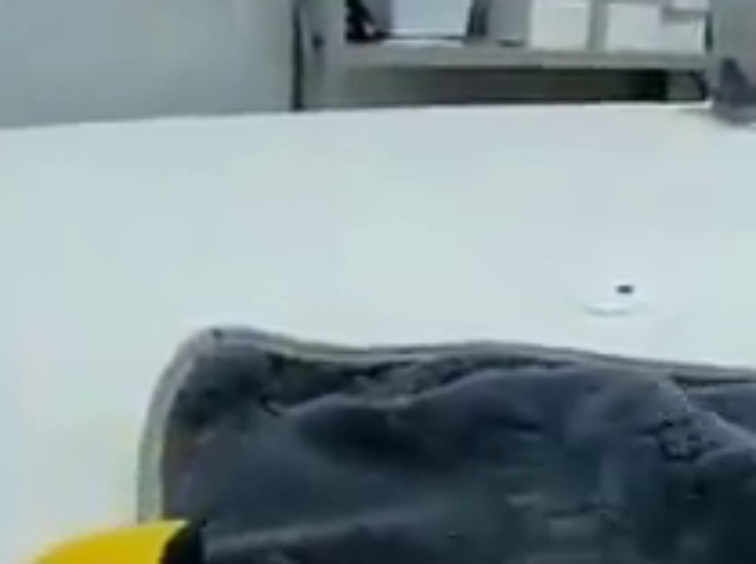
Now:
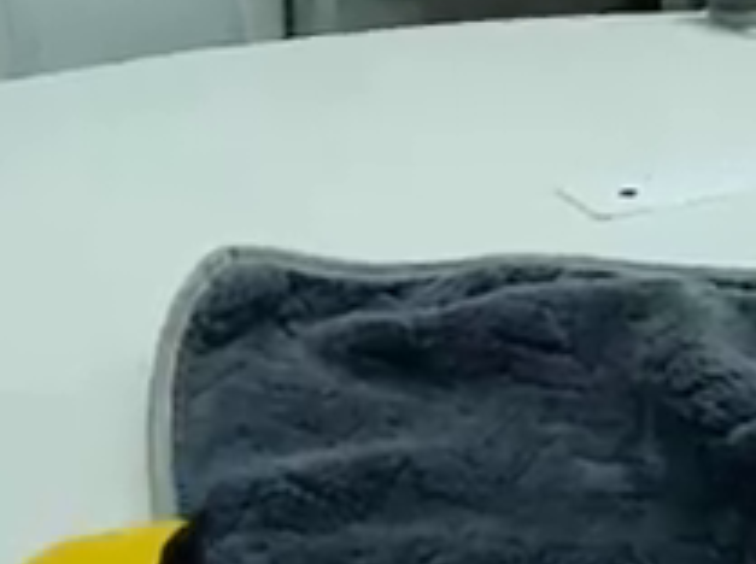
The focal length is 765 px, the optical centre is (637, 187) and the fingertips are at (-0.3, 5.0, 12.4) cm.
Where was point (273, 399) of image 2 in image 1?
[256, 475]
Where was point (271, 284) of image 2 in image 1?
[251, 365]
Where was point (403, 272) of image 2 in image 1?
[382, 355]
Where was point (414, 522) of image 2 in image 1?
out of view
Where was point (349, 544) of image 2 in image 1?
out of view
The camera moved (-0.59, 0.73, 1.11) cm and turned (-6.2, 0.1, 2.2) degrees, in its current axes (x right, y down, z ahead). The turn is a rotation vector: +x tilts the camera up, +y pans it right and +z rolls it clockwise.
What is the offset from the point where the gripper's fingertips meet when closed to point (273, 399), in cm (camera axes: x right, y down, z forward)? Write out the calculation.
In image 1: (256, 475)
Lens distortion: too large to triangulate
Depth by eye: about 21.7 cm
Right of the camera: about -11.6 cm
Down from the camera: about 6.8 cm
Offset = (right, down, depth) - fingertips = (-11.6, 6.8, 21.7) - (-0.3, 5.0, 12.4) = (-11.3, 1.8, 9.3) cm
Between the fingers? no
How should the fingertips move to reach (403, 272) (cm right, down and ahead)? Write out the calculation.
In image 1: (382, 355)
Lens distortion: too large to triangulate
Depth by eye: about 29.1 cm
Right of the camera: about -9.2 cm
Down from the camera: about 3.4 cm
Offset = (right, down, depth) - fingertips = (-9.2, 3.4, 29.1) - (-0.3, 5.0, 12.4) = (-8.9, -1.6, 16.7) cm
Between the fingers? no
